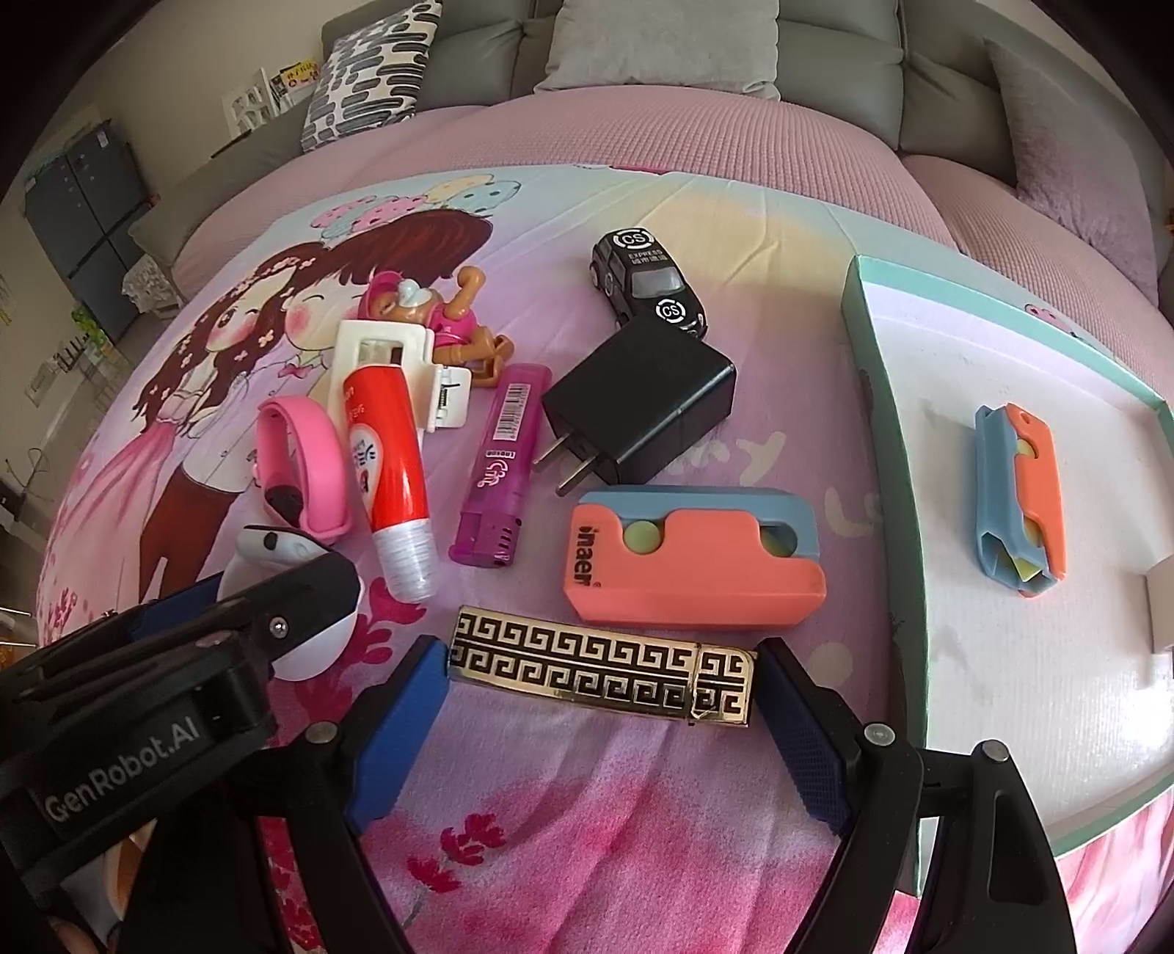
Does the gold patterned bar @ (602, 674) fit in 0.76 centimeters of space side to side?
no

How far is it from the open box @ (891, 470) over to the gold patterned bar @ (602, 674)? Roughly is fine.
~11 centimeters

What distance is the open box @ (891, 470) from the camera at? Roughly is fine.
~12 centimeters

